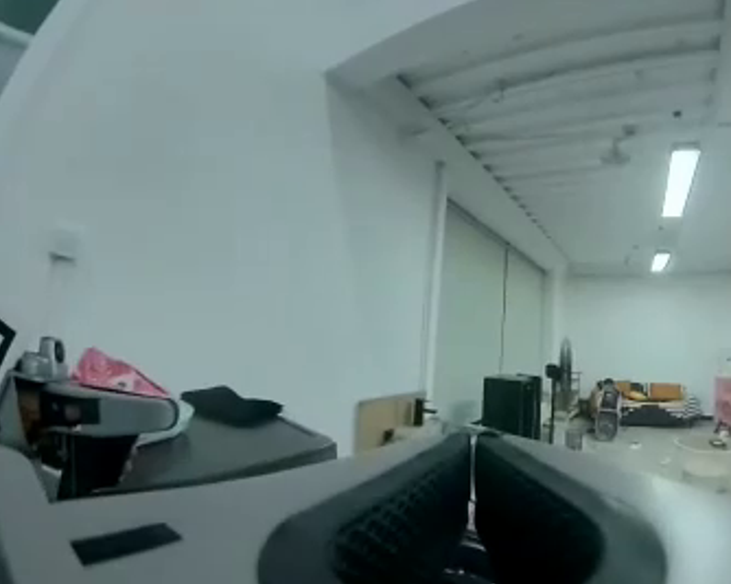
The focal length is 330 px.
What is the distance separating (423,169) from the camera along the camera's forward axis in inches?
91.79

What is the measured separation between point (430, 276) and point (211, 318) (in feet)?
4.92

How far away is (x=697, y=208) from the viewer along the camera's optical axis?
7.715ft

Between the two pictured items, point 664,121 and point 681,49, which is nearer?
point 681,49

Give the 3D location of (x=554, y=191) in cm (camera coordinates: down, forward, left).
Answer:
(-105.1, 292.3, -189.0)

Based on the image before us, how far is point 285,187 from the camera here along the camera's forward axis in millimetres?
1552

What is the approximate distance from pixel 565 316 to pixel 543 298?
87.5 centimetres

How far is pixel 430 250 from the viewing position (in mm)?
2399

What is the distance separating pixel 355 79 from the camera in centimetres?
166.1

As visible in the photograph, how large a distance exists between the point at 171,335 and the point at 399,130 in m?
1.77

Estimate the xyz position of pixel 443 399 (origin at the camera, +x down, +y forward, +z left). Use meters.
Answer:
(0.956, 2.831, -0.648)

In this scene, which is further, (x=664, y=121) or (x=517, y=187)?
(x=517, y=187)

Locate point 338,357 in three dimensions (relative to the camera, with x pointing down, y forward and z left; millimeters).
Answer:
(342, 1794, 148)

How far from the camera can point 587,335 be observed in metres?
5.28

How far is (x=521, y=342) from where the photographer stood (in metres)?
4.40

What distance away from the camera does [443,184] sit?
244.9 cm

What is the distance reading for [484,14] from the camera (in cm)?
105.0

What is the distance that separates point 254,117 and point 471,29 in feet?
3.34

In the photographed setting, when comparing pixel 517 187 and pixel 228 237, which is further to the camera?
pixel 517 187

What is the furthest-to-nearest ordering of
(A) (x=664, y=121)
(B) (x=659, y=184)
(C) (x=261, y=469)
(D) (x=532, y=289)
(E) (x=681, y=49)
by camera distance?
(D) (x=532, y=289) > (B) (x=659, y=184) > (A) (x=664, y=121) > (E) (x=681, y=49) > (C) (x=261, y=469)

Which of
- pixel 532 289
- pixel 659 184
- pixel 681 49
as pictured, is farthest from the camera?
pixel 532 289

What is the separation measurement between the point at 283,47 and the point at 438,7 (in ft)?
2.54

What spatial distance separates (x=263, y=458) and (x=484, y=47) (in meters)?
2.04
